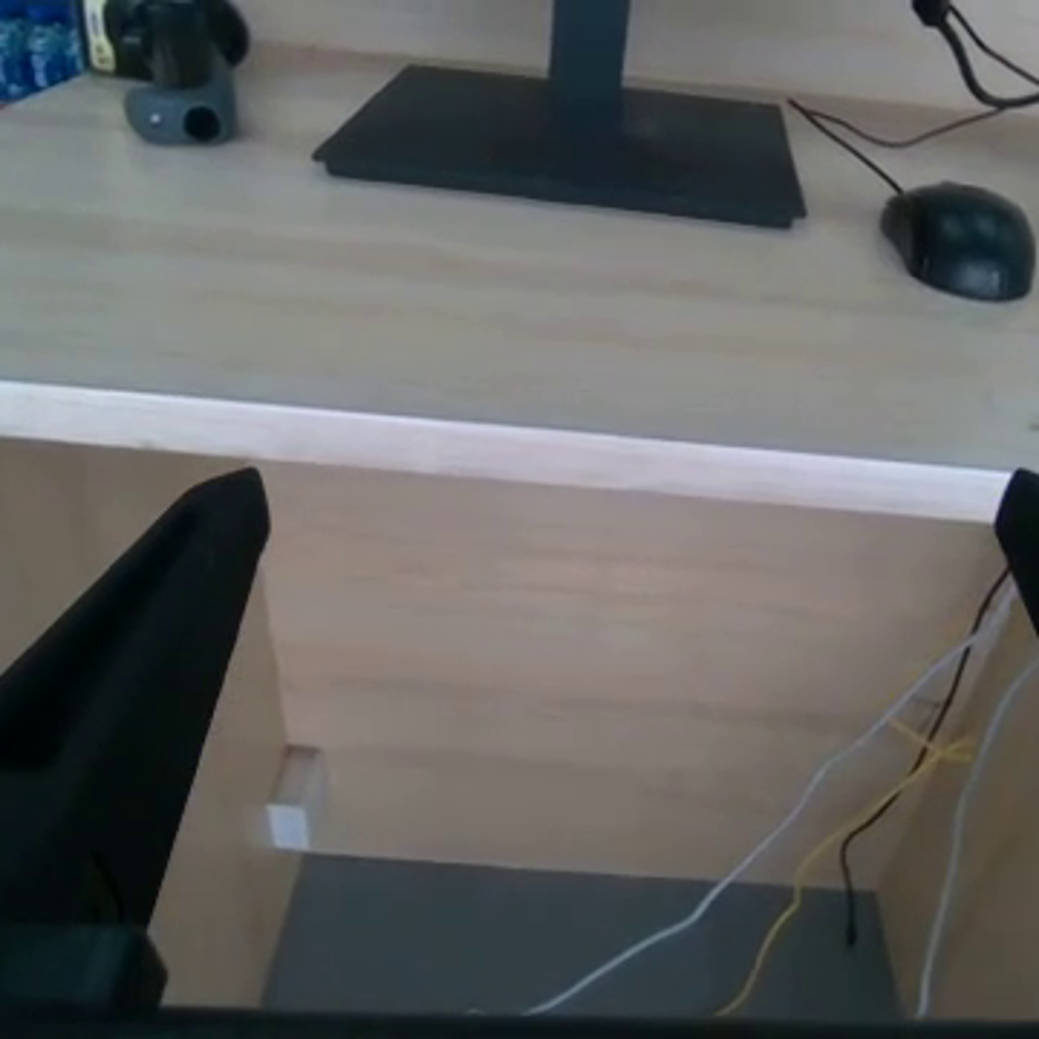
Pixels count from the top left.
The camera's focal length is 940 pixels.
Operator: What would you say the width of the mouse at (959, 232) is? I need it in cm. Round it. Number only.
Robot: 6
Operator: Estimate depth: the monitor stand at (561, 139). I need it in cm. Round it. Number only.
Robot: 46
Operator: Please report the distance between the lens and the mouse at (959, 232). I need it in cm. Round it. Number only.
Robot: 37
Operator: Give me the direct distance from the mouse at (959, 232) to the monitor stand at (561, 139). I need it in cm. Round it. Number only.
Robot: 19
